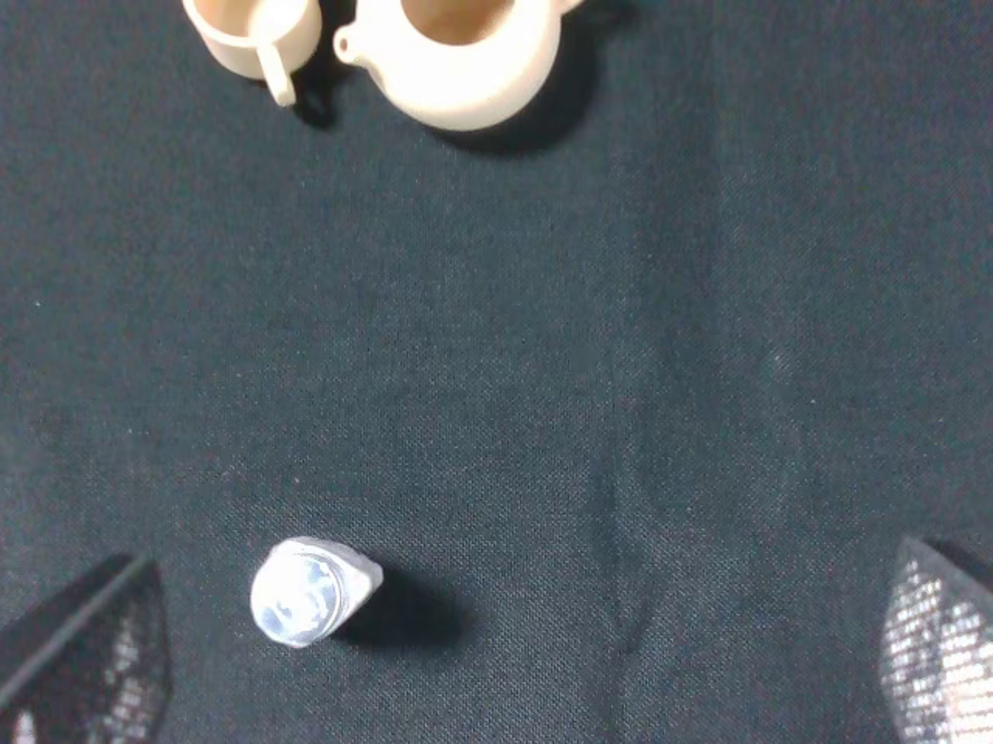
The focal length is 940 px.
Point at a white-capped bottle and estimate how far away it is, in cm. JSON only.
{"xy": [309, 589], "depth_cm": 33.1}
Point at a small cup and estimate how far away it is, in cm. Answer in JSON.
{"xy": [256, 31], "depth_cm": 44.4}
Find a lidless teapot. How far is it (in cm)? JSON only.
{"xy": [461, 55], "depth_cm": 38.8}
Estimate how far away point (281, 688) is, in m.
0.407
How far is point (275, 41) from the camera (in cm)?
41.0
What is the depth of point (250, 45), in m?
0.408
